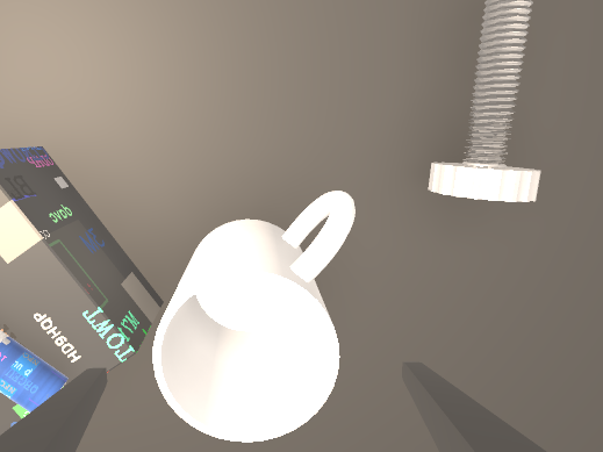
Question: How far must I translate sideways so my jaws align with the box at [12, 278] (millimeters)?
Answer: left: 103 mm

Question: Required end-effector translation to the bolt at [495, 94] (millimeters)?
Answer: right: 113 mm, up: 73 mm and forward: 110 mm

Question: Given the wrist camera frame, should the end effector be moved up or down to point directly at the point at [123, 428]?
Answer: down

